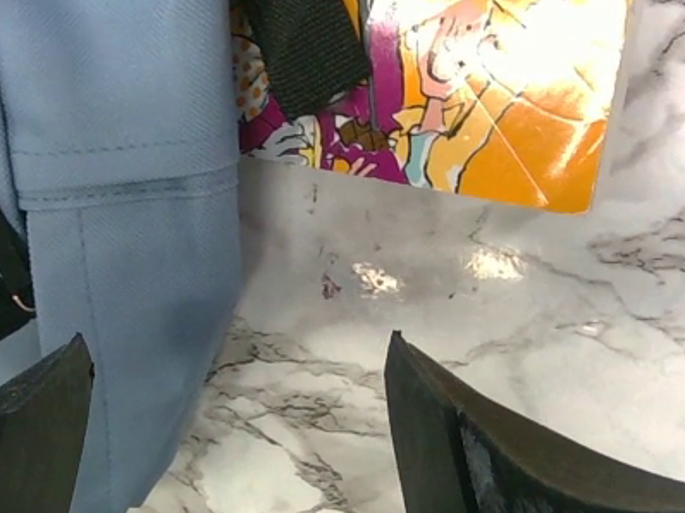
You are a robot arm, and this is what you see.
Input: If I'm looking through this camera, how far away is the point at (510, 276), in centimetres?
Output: 19.7
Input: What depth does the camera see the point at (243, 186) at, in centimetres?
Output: 22.4
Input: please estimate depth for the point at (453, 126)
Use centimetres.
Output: 16.9
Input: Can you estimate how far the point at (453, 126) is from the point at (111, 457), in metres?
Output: 0.135
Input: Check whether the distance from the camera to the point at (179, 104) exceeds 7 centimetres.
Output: yes
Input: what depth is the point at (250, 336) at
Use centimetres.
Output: 24.2
